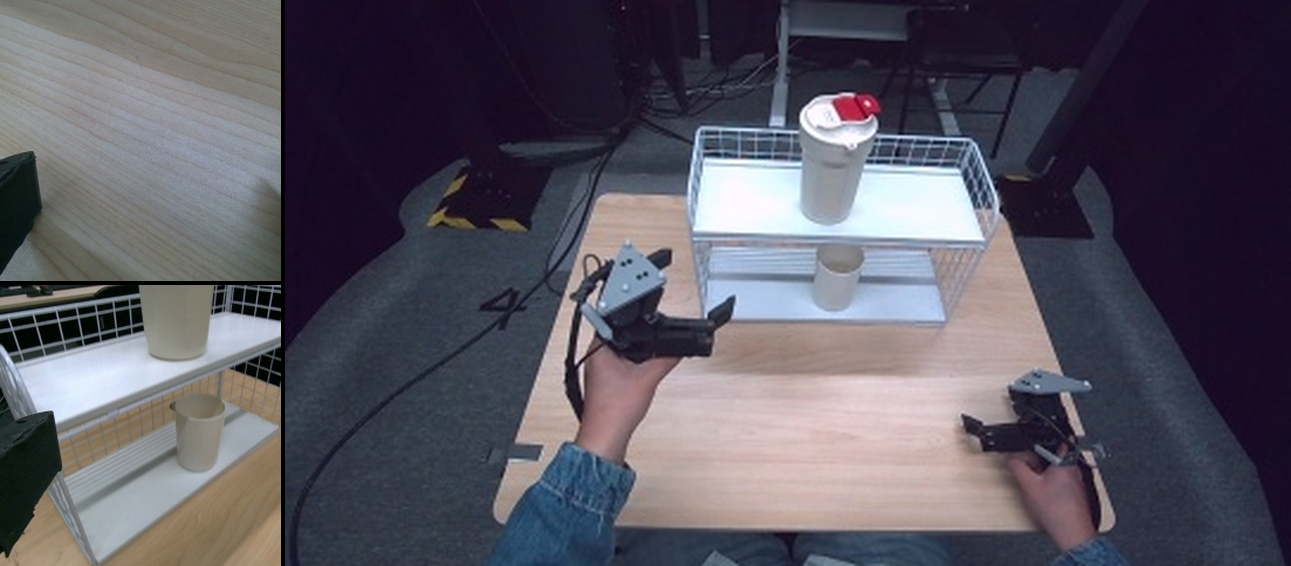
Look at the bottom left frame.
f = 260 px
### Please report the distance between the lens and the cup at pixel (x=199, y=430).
341 millimeters

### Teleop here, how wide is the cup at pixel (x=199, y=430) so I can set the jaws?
62 millimeters

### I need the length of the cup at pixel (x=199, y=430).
119 millimeters

